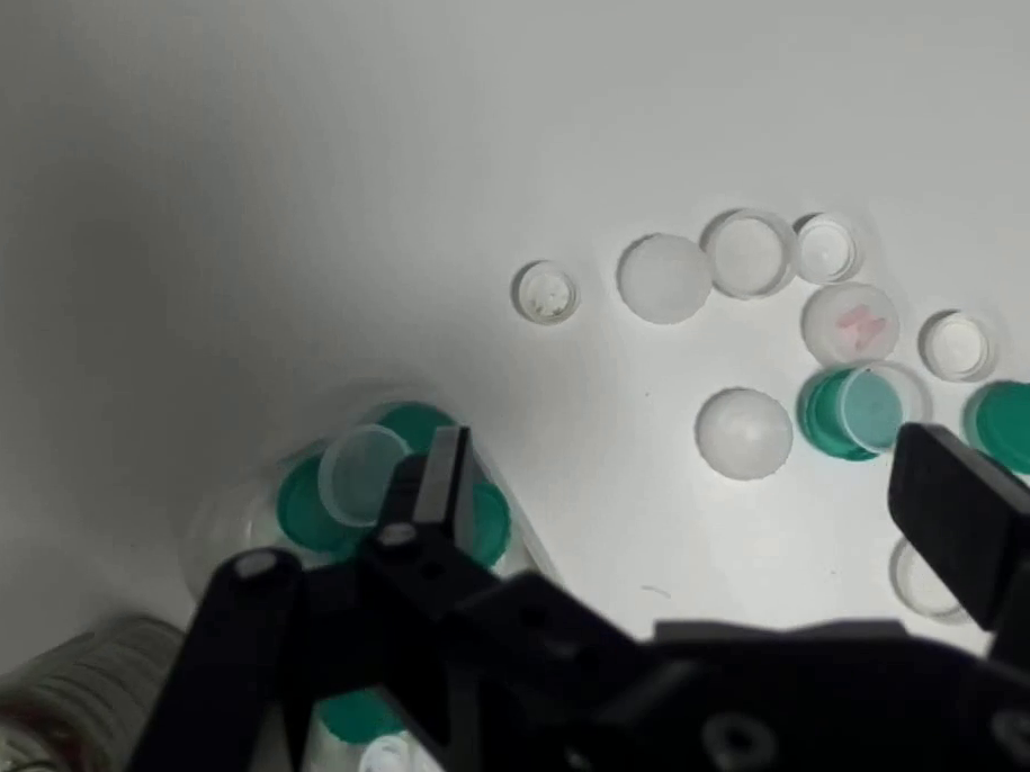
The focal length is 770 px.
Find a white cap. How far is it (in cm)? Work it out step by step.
Pixel: (743, 432)
Opposite edges: (698, 411), (788, 456)
Size in the image = √((788 − 698)² + (456 − 411)²) = 101 px
Real size ≈ 4.3 cm
Depth = focal length × real size / size in the image = 770 × 4.3 / 101 = 32.8 cm
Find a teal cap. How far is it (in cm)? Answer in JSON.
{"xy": [1026, 425], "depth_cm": 33.9}
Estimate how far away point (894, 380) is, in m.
0.346
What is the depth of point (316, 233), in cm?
34.1
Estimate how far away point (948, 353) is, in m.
0.353
